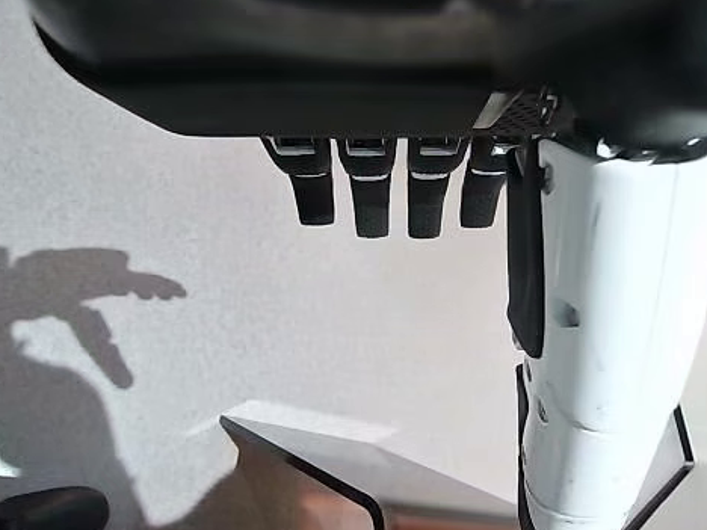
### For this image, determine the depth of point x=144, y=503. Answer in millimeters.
632 mm

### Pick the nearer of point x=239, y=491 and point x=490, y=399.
point x=239, y=491

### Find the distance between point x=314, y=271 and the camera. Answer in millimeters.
840 mm

